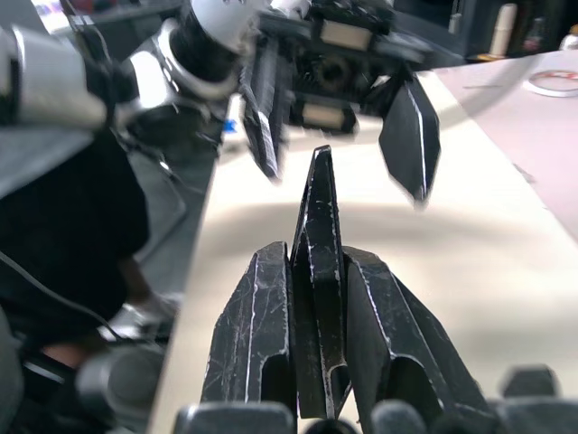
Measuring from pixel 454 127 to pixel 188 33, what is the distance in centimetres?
40.3

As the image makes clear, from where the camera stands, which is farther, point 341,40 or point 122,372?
point 122,372

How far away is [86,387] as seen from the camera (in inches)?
14.84

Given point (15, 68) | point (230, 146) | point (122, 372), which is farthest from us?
point (230, 146)

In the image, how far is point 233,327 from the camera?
0.207 feet

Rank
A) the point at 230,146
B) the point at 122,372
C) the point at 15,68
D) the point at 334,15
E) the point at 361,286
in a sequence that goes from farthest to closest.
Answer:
the point at 230,146
the point at 122,372
the point at 15,68
the point at 334,15
the point at 361,286

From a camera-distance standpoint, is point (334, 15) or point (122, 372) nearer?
point (334, 15)

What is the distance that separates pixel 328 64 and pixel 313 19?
0.063 ft

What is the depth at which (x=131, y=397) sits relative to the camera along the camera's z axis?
38.5cm

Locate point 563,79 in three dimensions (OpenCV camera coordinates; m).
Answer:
(0.448, -0.229, 0.580)

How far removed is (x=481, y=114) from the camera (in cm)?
53.6

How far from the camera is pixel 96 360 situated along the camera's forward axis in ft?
1.311

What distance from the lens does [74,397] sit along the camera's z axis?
1.238 feet

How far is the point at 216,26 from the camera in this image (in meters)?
0.259

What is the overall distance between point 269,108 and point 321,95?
0.122ft

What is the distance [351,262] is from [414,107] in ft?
0.311

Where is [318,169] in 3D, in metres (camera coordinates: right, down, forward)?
(0.007, -0.012, 0.091)

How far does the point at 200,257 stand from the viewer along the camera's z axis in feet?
1.279

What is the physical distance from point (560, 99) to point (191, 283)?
60.6 centimetres

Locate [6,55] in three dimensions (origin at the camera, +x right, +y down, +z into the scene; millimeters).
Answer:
(-193, -110, 237)

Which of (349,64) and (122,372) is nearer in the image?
(349,64)

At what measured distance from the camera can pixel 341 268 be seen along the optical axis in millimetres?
81

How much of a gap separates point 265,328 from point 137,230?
35.63 inches
